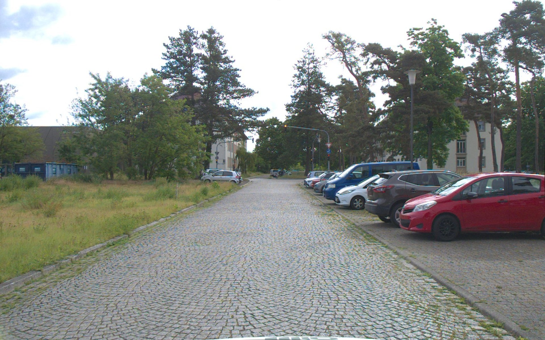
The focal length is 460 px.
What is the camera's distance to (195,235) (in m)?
11.2

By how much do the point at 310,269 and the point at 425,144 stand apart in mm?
54773

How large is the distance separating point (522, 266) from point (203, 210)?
13.3 metres

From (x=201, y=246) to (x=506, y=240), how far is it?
6.84 metres

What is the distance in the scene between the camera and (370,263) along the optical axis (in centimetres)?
780

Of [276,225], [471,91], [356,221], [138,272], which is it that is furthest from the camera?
[471,91]

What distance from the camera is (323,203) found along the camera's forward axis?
23.7 meters

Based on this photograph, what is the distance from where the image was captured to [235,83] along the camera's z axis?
6532cm

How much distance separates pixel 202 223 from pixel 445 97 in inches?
1916

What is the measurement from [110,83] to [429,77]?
1382 inches

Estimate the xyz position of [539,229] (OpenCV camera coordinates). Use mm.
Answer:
(5962, 1358, 10404)

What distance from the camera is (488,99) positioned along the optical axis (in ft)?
255

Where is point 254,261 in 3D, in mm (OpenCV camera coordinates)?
(-381, 1545, 7867)

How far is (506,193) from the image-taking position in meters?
10.4

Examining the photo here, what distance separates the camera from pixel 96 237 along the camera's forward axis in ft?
33.3

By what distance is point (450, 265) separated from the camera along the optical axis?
25.8 feet

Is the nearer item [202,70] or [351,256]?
[351,256]

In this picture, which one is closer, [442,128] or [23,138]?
[442,128]

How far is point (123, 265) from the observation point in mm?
7752

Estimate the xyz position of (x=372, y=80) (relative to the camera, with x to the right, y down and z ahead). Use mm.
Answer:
(9533, -8227, 45520)

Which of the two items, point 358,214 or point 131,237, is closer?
point 131,237

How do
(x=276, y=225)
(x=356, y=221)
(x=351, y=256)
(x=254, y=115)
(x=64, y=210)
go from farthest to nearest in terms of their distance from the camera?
1. (x=254, y=115)
2. (x=64, y=210)
3. (x=356, y=221)
4. (x=276, y=225)
5. (x=351, y=256)

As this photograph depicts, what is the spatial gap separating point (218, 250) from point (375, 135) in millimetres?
38006
